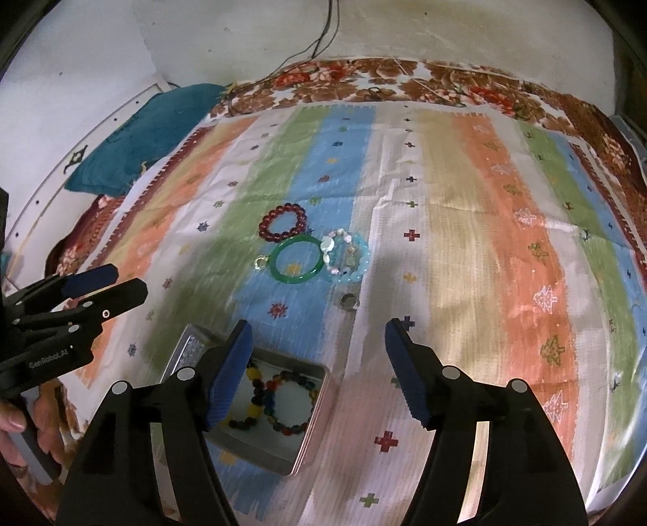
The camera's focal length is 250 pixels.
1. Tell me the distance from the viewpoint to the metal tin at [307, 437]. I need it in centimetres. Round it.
Approx. 14cm.
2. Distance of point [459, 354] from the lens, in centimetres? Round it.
Approx. 20cm.
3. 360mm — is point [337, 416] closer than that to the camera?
Yes.
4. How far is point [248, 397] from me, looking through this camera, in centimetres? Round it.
Approx. 22cm.
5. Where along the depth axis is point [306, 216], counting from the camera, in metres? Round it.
Approx. 0.35m.
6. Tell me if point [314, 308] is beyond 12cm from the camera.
Yes.
